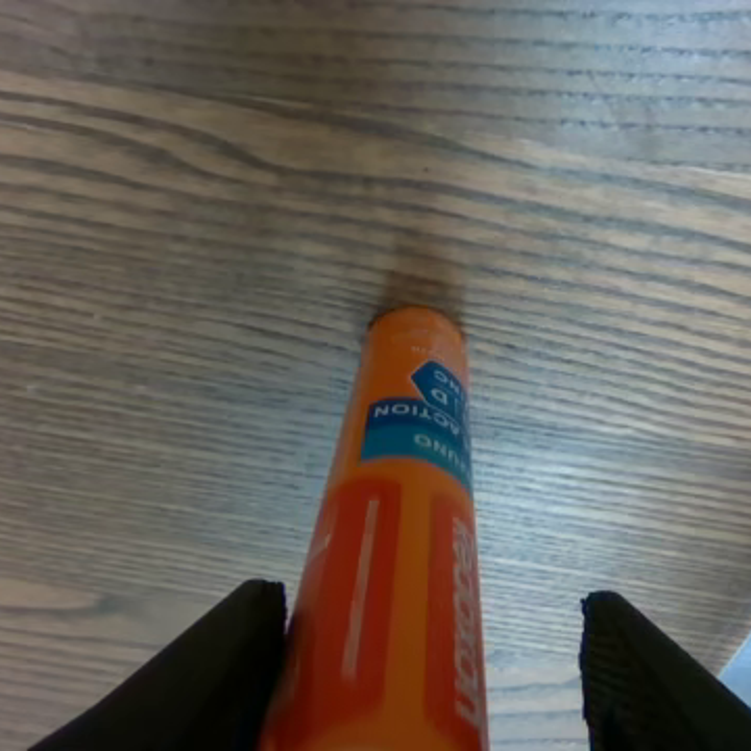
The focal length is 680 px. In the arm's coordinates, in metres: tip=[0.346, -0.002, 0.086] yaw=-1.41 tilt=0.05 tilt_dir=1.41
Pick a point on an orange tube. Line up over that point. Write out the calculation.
Orange tube: at (378, 691)
Where the gripper would land: (444, 353)
Gap right in the image: about -0.004 m
Gap up in the image: about 0.009 m (measured in the arm's xy plane; from this camera angle, the point appears below the landing spot)
Image right, in the arm's axes = (cos(yaw), sin(yaw)) = (cos(-1.41), sin(-1.41)) = (0.160, -0.987)
Image up, in the arm's axes = (-sin(yaw), cos(yaw)) = (0.987, 0.160)
Move = gap right * image right + gap up * image up = -0.004 * (0.160, -0.987) + 0.009 * (0.987, 0.160) = (0.008, 0.005) m
Target = tip + move = (0.346, -0.002) + (0.008, 0.005) = (0.354, 0.003) m
Distance to move = sqrt(0.008^2 + 0.005^2) = 0.009 m
Lined up to begin with (within 0.02 m)? 0.009 < 0.02, so yes
